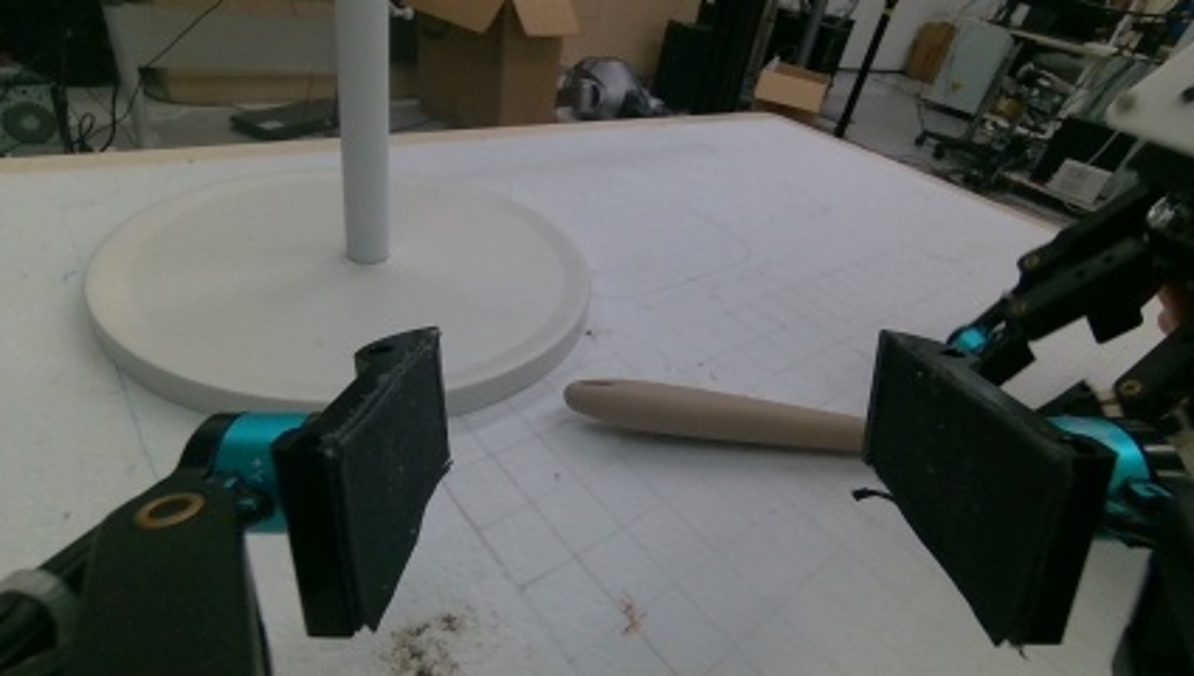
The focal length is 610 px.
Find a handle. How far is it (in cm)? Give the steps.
Pixel: (643, 407)
Endpoints: (710, 437), (716, 393)
Span in pixels = sqrt((716 - 710)^2 + (437 - 393)^2) = 44 px
Real span: about 1.7 cm
Distance = focal length * real span / span in pixels = 610 * 1.7 / 44 = 23.6 cm
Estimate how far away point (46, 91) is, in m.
1.25
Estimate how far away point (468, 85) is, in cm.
227.4
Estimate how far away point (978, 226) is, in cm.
51.6
